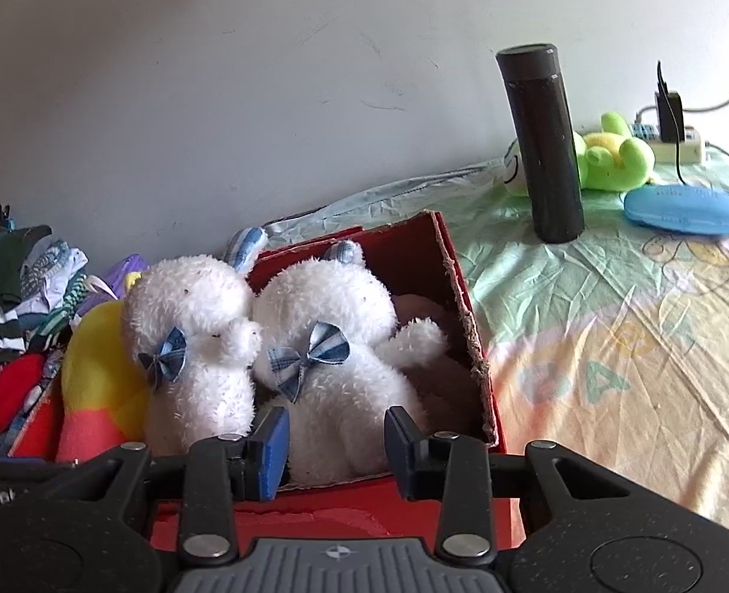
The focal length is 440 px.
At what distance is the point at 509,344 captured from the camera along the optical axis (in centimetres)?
35.7

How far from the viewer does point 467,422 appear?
19.1cm

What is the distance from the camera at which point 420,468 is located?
0.10 m

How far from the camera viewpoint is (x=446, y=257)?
9.47 inches

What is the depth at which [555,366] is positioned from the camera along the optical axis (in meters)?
0.32

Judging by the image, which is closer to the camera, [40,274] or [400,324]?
[400,324]

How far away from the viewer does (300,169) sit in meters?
0.71

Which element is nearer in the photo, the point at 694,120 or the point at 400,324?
the point at 400,324

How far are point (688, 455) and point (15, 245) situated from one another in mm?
945

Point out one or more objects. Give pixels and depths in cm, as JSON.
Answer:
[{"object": "green frog toy", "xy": [613, 157], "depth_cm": 45.5}, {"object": "black flask", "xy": [542, 142], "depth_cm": 39.4}, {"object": "bedsheet", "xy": [637, 350], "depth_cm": 30.4}, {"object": "blue case", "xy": [684, 208], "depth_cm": 38.1}]

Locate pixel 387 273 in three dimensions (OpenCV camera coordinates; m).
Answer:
(0.017, -0.017, 0.316)

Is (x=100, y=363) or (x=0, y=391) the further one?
(x=0, y=391)

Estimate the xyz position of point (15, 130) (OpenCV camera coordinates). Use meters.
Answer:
(-0.711, -0.351, 0.653)

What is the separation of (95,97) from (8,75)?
0.808ft

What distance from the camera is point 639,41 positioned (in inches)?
20.52

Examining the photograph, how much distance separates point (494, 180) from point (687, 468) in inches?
17.96

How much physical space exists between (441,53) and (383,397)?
0.58 m

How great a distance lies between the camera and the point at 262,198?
74.0 cm
